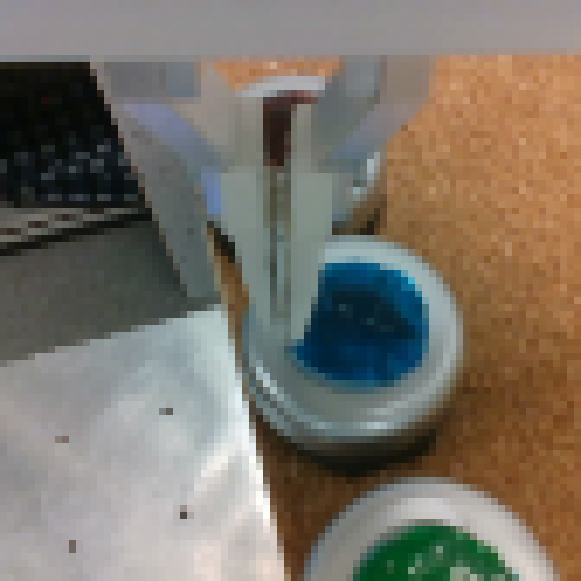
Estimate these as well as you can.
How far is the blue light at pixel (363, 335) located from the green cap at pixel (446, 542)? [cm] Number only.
5.8
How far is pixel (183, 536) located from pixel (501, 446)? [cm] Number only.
47.1
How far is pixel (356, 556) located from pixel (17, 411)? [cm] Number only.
60.0
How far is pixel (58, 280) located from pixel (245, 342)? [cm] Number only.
163.6
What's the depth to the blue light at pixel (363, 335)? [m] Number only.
0.204
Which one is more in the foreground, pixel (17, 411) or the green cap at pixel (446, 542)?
green cap at pixel (446, 542)
